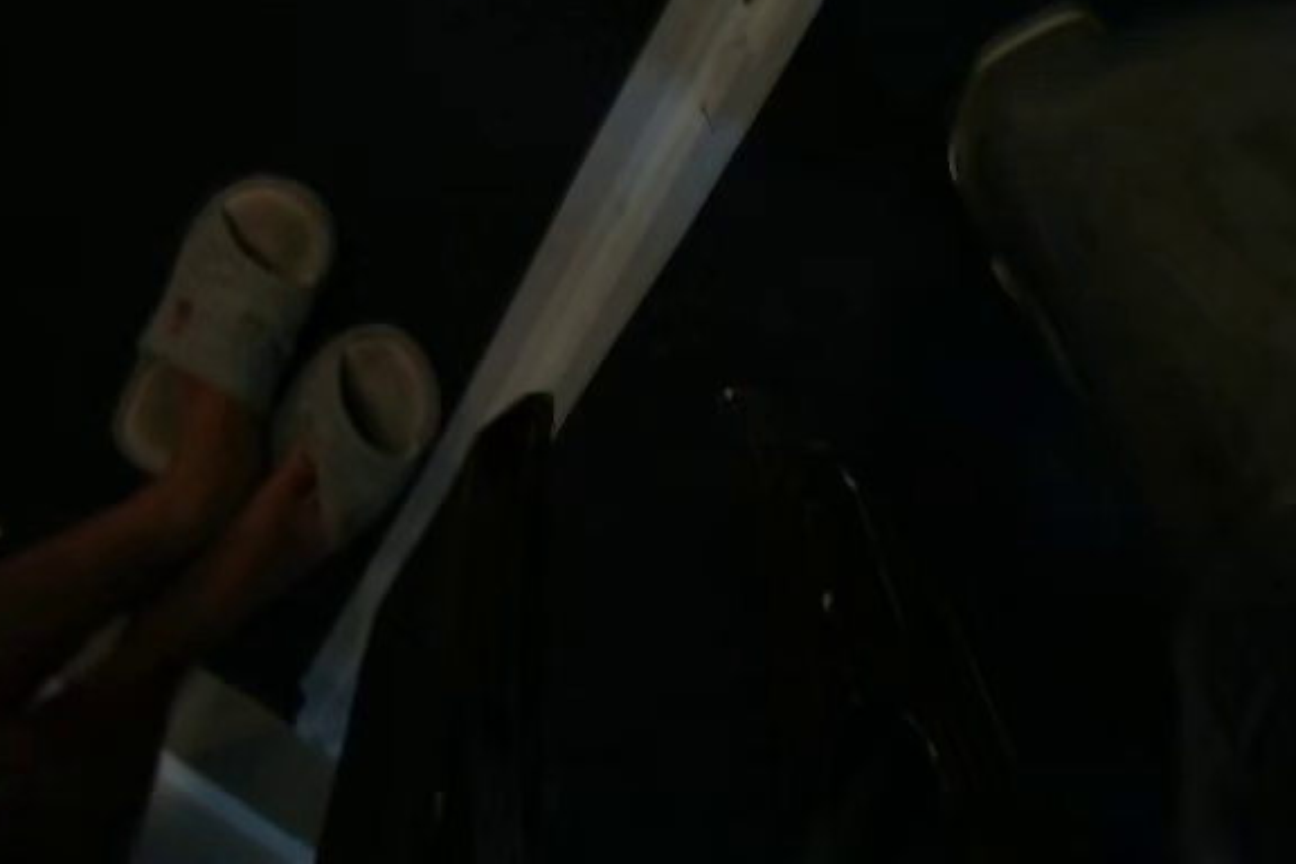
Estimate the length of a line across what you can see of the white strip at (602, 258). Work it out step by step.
Physical size ~ 7.1 cm
Opposite edges: (549, 229), (650, 284)
Apparent size = sqrt((650 - 549)**2 + (284 - 229)**2) = 115 px
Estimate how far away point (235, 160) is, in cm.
60.5
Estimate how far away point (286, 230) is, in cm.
60.0
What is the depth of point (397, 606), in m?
0.075
